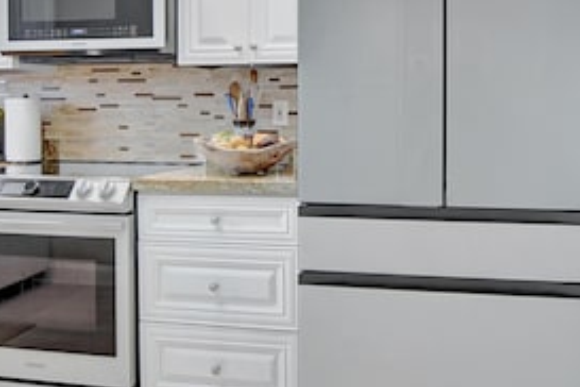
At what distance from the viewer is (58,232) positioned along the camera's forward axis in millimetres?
2517

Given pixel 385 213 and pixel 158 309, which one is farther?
pixel 158 309

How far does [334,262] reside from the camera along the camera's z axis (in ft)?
6.74

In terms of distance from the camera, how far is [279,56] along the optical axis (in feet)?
8.25

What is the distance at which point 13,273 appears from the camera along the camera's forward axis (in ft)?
8.56

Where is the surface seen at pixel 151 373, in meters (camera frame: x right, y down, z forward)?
(-0.50, 0.65, 2.51)

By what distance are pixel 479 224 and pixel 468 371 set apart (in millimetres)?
451

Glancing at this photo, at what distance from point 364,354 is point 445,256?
0.41 metres

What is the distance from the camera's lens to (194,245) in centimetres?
239

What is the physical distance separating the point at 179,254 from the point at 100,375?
0.55 meters

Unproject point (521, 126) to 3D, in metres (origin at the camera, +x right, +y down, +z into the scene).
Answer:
(0.71, -0.20, 1.81)

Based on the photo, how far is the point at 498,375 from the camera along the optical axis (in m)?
1.93

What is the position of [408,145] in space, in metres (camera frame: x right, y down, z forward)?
(0.38, -0.15, 1.91)

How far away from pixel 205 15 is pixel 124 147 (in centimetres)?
87

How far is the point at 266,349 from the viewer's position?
2357 mm

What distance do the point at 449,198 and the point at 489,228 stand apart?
0.50 feet

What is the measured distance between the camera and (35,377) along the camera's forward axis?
262 cm

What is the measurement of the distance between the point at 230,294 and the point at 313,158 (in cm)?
66

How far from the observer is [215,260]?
2370mm

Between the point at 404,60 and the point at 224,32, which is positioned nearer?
the point at 404,60

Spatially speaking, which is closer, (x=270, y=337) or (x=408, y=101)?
(x=408, y=101)
